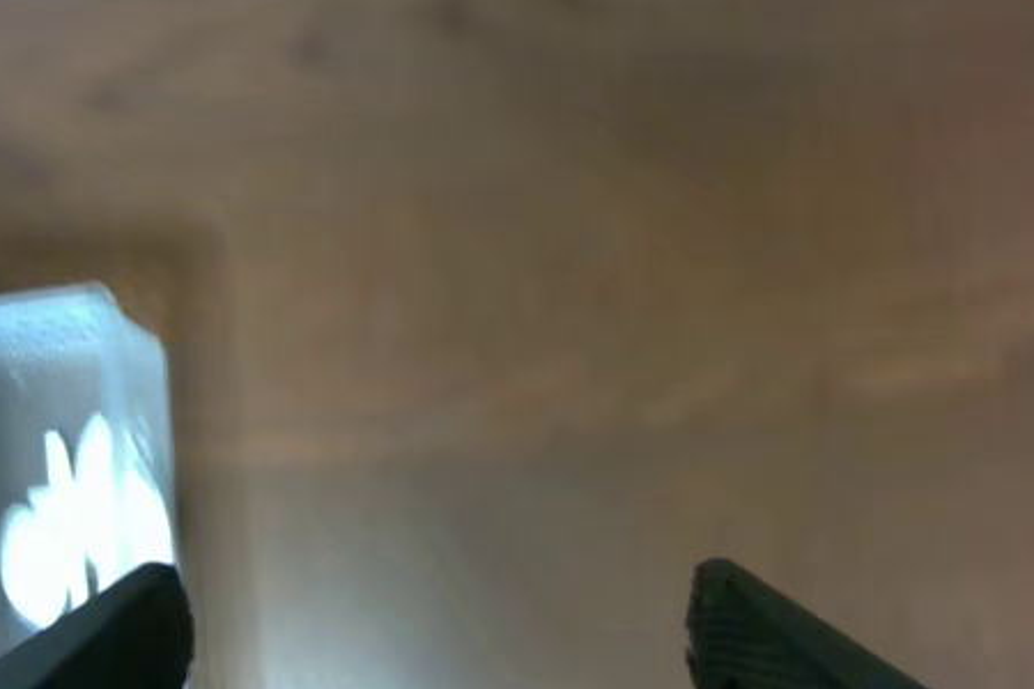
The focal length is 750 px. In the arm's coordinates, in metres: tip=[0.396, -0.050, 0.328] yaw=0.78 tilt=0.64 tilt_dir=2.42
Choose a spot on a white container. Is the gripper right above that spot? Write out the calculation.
White container: at (21, 490)
Where the gripper would land: (456, 535)
Offset right in the image ≈ -0.254 m
Offset up in the image ≈ 0.023 m
Image right, in the arm's axes = (cos(yaw), sin(yaw)) = (cos(0.78), sin(0.78)) = (0.711, 0.703)
Image up, in the arm's axes = (-sin(yaw), cos(yaw)) = (-0.703, 0.711)
Move = offset right × image right + offset up × image up = -0.254 × (0.711, 0.703) + 0.023 × (-0.703, 0.711) = (-0.197, -0.162) m
New position = tip + move = (0.396, -0.050) + (-0.197, -0.162) = (0.199, -0.212) m
Distance to move = √((-0.197)² + (-0.162)²) = 0.255 m
Lined up (within 0.02 m)? 0.255 ≥ 0.02, so no
